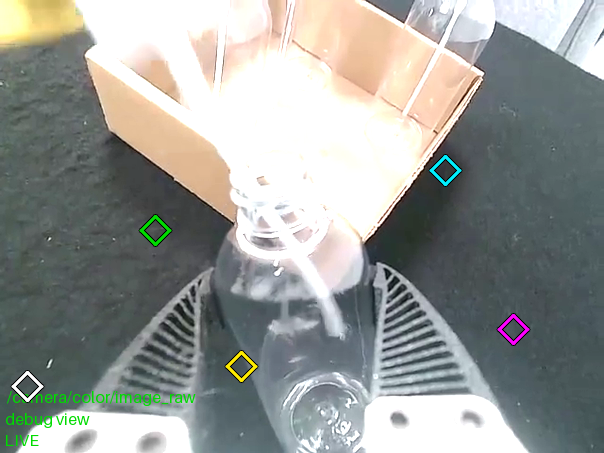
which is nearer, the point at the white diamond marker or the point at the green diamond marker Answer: the point at the white diamond marker
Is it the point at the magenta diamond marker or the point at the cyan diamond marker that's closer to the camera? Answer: the point at the magenta diamond marker
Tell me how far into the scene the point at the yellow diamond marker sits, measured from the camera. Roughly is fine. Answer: 186 mm
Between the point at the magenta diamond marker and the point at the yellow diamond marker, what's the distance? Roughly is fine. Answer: 138 mm
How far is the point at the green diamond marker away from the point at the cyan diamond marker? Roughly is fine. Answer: 176 mm
